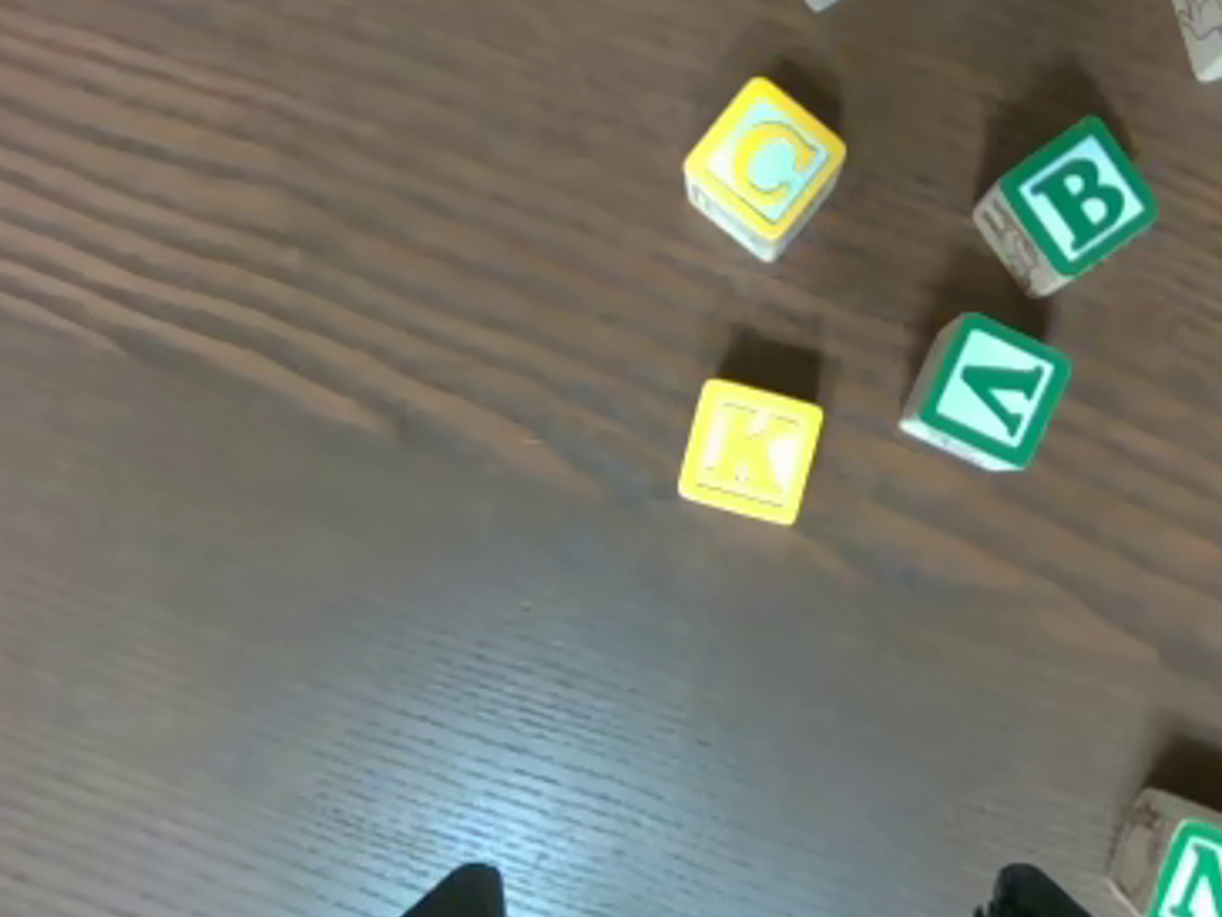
Shifting the block seen at (763, 169) which way, right or left in the camera view, would widen the horizontal gap between it and the wooden cube seen at (1069, 206)?
A: right
B: left
=> B
Rotate the picture so its left edge becomes the top. Is the block seen at (763, 169) now below or above the wooden cube seen at (1069, 206)?
A: above
B: below
=> A
Suppose the image is mirrored top-to-bottom; is the yellow-topped cube seen at (753, 428) then positioned higher in it than the block seen at (763, 169)?
A: no
B: yes
=> B
